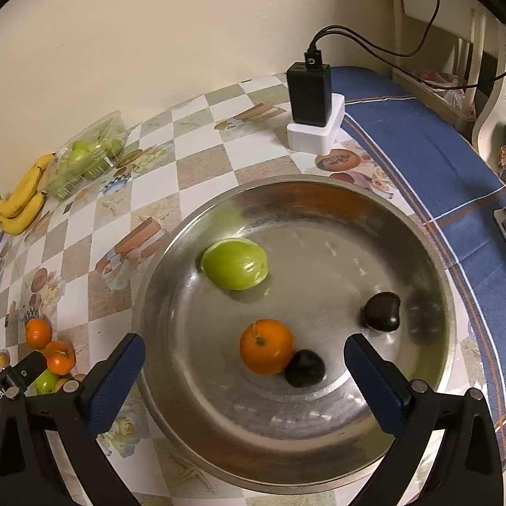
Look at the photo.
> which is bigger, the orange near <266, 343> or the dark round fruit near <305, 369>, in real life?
orange
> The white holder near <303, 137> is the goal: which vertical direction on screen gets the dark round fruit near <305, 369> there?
up
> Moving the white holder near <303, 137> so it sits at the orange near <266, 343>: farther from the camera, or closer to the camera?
closer
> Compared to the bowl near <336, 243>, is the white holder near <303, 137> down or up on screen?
up
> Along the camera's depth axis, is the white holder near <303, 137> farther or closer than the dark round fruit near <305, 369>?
farther
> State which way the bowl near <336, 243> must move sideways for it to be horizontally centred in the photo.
left
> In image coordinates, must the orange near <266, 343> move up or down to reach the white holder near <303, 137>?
up
